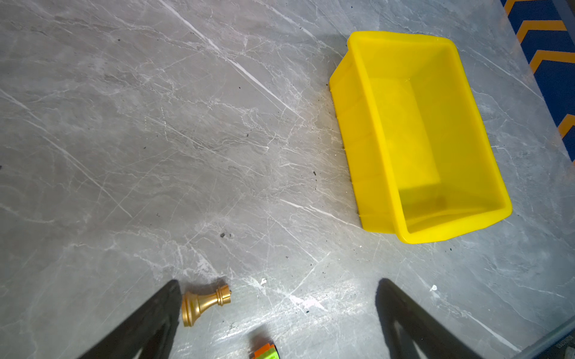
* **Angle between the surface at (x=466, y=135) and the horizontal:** 89 deg
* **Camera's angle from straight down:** 20 deg
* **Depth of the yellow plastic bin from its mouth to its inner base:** 7.3 centimeters
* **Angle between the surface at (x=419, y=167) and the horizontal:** 2 deg
